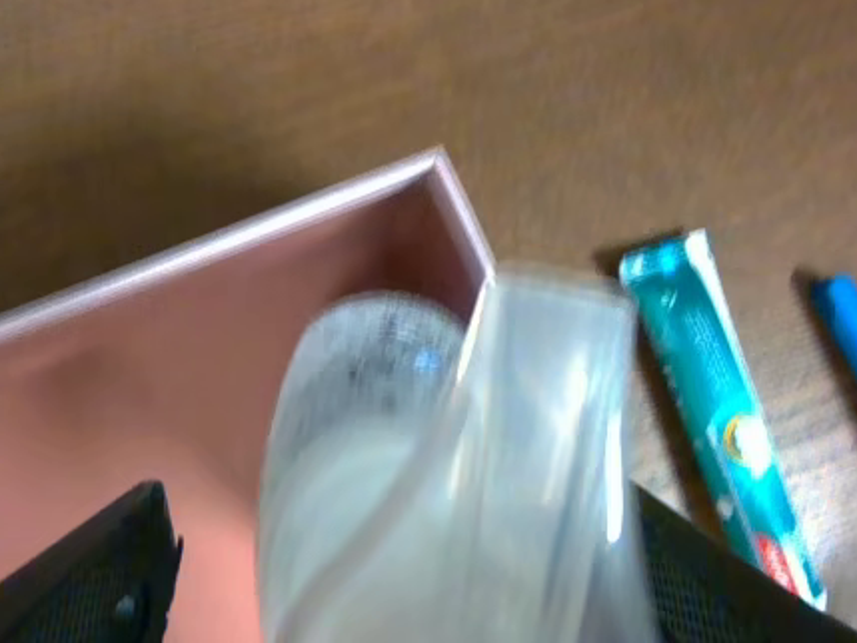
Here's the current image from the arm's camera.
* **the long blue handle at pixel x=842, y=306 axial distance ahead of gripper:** 13 centimeters.
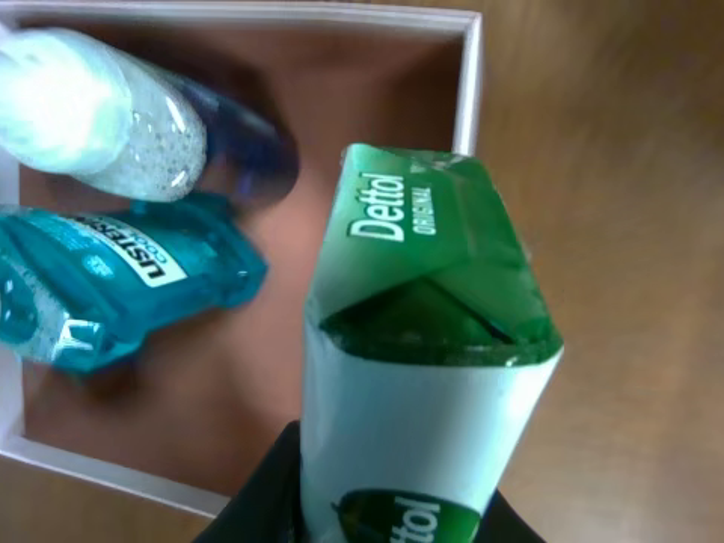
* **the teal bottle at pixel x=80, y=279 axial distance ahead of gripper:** 7 centimeters.
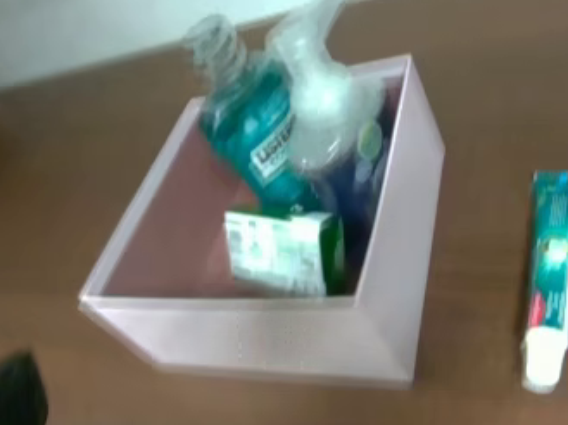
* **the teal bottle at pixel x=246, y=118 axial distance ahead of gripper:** 27 centimeters.
